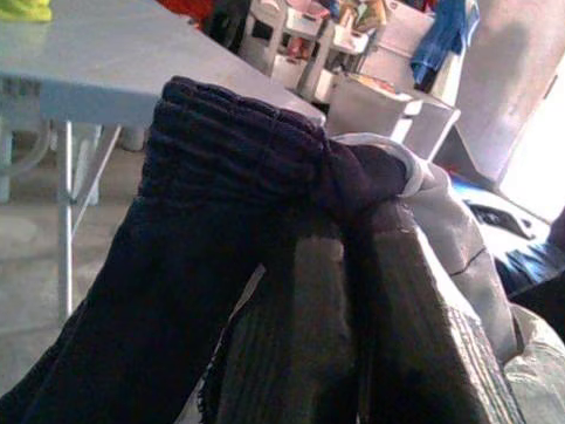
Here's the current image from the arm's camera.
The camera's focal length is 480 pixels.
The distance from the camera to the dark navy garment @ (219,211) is 9.2 centimeters.
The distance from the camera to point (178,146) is 9.1 centimeters.
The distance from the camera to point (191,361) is 9.5 centimeters.
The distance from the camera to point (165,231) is 9.5 centimeters.
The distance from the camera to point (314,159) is 8.8 centimeters.
